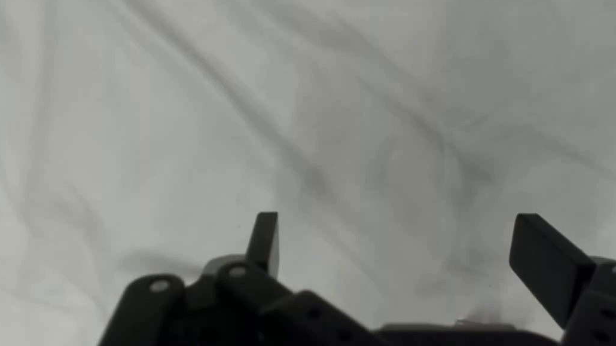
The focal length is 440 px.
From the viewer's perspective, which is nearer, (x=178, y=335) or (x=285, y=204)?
(x=178, y=335)

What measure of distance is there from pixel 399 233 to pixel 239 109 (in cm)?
10.6

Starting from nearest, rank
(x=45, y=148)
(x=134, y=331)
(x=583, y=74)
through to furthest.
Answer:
1. (x=134, y=331)
2. (x=583, y=74)
3. (x=45, y=148)

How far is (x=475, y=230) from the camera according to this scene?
23.2 cm

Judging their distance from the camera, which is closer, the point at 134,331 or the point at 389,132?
the point at 134,331

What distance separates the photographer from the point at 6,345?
0.26 m

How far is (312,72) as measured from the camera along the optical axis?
0.707 ft

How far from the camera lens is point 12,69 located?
0.22 metres

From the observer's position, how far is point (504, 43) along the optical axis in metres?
0.21

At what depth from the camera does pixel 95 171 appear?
233 mm

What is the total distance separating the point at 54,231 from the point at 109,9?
122mm

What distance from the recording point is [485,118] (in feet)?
0.71

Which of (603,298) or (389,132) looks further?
(389,132)

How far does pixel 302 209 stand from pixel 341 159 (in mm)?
34

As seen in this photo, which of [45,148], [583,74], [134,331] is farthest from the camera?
[45,148]

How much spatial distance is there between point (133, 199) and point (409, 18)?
0.17m

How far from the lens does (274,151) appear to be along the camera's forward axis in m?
0.23

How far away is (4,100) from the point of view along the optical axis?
0.23m

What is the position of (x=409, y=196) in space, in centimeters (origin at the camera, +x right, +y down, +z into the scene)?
(5.3, 1.2, 22.9)

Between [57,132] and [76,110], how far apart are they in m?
0.02

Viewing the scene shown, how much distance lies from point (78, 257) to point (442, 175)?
0.666 ft

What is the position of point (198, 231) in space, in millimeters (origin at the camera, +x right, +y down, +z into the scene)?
(-59, 32, 239)

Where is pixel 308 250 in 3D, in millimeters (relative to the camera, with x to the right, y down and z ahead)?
(0, 42, 239)
